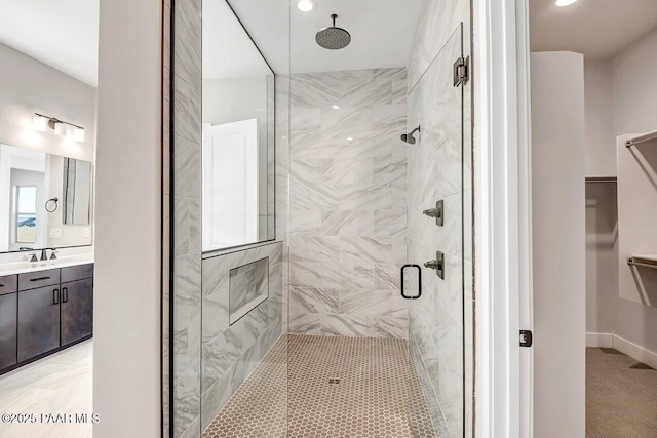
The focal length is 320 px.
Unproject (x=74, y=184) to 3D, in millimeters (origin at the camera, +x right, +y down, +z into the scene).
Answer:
(-2563, -352, 3215)

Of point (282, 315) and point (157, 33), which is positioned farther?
point (282, 315)

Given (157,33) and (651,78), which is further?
(651,78)

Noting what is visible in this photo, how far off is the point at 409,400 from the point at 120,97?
210 cm

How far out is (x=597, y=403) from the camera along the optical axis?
1.74m

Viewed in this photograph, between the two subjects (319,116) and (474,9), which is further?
(319,116)

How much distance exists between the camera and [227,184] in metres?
1.61

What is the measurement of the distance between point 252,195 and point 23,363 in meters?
2.14

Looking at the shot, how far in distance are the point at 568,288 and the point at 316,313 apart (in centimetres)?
241

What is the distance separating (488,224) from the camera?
2.90ft

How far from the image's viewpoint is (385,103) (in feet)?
9.81

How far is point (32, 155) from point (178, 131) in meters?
2.70

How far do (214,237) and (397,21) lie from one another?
203cm

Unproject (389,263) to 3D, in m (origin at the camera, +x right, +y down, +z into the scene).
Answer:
(0.57, 0.41, 2.99)

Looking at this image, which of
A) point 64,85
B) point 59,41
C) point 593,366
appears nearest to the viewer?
point 593,366

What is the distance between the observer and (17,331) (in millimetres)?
2309

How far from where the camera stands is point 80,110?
10.6 feet

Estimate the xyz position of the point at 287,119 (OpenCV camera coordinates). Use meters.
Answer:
(-0.27, -0.66, 2.12)

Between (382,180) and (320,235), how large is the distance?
2.59 ft

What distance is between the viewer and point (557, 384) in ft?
3.09

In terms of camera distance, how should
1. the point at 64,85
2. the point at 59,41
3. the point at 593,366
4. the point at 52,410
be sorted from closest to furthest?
the point at 52,410 < the point at 593,366 < the point at 59,41 < the point at 64,85

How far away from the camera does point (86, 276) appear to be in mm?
2934

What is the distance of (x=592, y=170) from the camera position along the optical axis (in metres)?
2.47
